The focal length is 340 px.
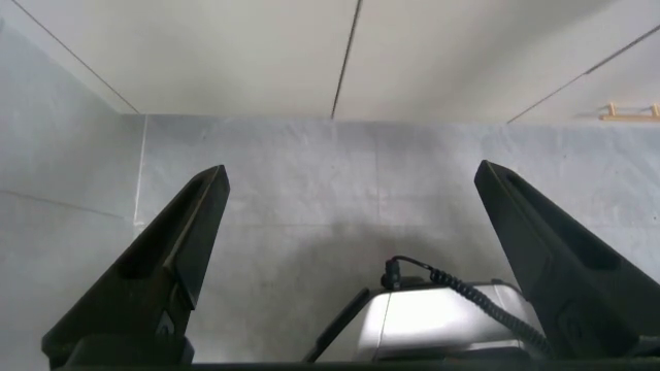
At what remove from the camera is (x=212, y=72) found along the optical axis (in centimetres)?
51.1

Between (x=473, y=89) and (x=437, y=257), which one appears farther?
(x=437, y=257)

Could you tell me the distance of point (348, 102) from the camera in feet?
2.048

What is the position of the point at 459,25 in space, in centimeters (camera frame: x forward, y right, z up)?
(41.3, 16.1, 20.2)

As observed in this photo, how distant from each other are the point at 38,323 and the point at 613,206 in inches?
47.73

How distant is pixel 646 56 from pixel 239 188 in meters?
0.751

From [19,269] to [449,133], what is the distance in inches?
33.41

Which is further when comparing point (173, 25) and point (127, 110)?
point (127, 110)

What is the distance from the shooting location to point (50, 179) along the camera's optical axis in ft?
1.605

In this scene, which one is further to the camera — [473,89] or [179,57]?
[473,89]

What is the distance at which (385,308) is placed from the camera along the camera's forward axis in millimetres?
528

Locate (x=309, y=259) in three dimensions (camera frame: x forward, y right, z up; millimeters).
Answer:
(752, -43, -158)

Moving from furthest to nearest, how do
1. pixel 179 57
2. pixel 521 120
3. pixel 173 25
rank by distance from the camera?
1. pixel 521 120
2. pixel 179 57
3. pixel 173 25

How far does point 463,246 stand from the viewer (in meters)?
0.788

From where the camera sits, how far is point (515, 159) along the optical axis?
840 millimetres

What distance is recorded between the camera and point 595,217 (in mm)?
844

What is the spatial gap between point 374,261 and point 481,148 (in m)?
0.388

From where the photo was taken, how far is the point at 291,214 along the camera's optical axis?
30.25 inches

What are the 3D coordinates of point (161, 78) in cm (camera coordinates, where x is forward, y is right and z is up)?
(52.3, -26.2, 17.1)

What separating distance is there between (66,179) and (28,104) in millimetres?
127

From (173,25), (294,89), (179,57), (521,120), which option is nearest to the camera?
(173,25)

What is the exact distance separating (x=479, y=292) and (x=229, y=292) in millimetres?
497

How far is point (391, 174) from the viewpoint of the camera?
804 mm
